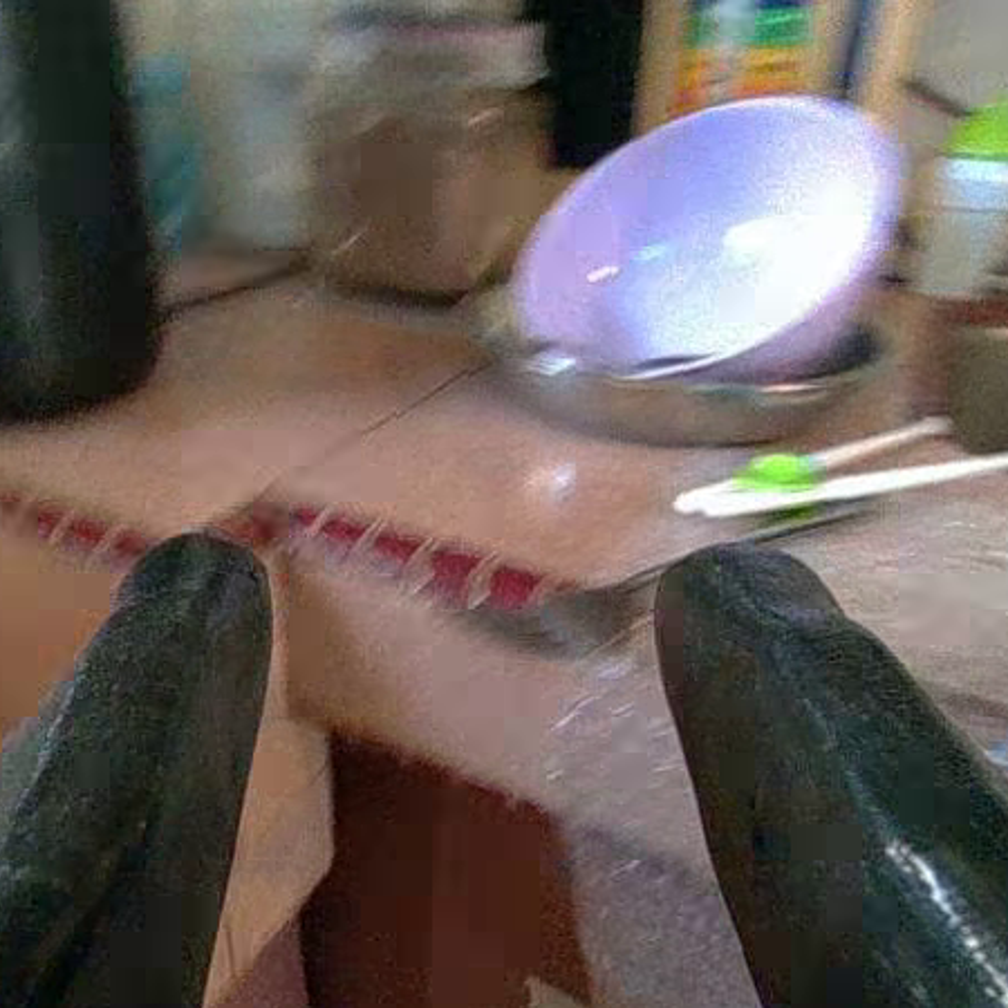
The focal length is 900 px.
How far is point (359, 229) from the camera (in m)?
0.509
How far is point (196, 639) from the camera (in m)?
0.080
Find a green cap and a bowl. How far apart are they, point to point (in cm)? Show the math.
Green cap: pixel (995, 133), depth: about 51.5 cm
Bowl: pixel (713, 252), depth: about 40.1 cm
Offset in the image plane: about 23.2 cm
Depth offset = 51.5 - 40.1 = 11.4 cm
Distance = sqrt(offset in the image plane^2 + depth offset^2) = sqrt(23.2^2 + 11.4^2) = 25.8 cm
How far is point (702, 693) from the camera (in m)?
0.091
